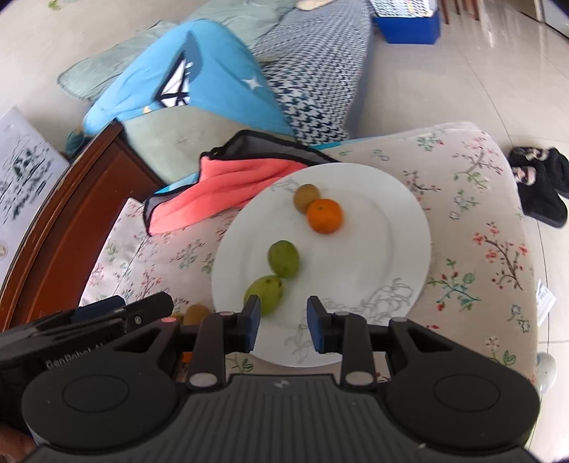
> Compute the depth of the white plate seen at x=398, y=228 in camera coordinates. Answer in centimetres. Answer in a sentence.
The white plate seen at x=398, y=228 sits 20.4cm from the camera.
> What's the camera's distance to the floral cushion seen at x=479, y=221? Answer in centimetres. Answer in a sentence.
The distance from the camera to the floral cushion seen at x=479, y=221 is 17.9cm.
> What's the depth to pixel x=158, y=174? Answer in centimetres. Answer in a sentence.
From where the picture was taken, pixel x=158, y=174 is about 51.8cm away.
> Report the depth value at pixel x=179, y=437. Answer in centimetres. Answer in a sentence.
The estimated depth of pixel x=179, y=437 from the camera is 3.7cm.
> Measure how far the white plate seen at x=398, y=228 and the floral cushion seen at x=479, y=221 are from each other. Answer in centimetres. Answer in a sentence.
Going straight from the white plate seen at x=398, y=228 to the floral cushion seen at x=479, y=221 covers 7.7cm.
> Please report the distance between the lens and pixel x=207, y=281. Answer in centimetres. Answer in a sentence.
The distance from the camera to pixel x=207, y=281 comes out to 28.4cm.
> What's the depth of pixel x=446, y=240 in this frame? Answer in centimetres. Answer in a sentence.
The depth of pixel x=446, y=240 is 18.8cm.
> between pixel x=127, y=154 and pixel x=310, y=290 which is further from camera
Answer in a sentence.
Between pixel x=127, y=154 and pixel x=310, y=290, the greater distance from the camera belongs to pixel x=127, y=154.
